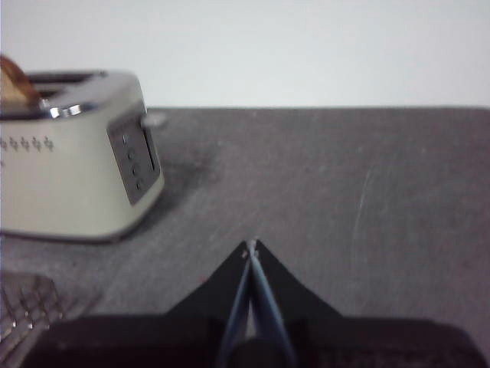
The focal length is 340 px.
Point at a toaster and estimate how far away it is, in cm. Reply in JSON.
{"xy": [73, 153], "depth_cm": 35.0}
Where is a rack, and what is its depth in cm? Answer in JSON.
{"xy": [24, 311], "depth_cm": 34.8}
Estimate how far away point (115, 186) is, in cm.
38.9
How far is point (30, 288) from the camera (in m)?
0.37
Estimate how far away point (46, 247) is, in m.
0.43
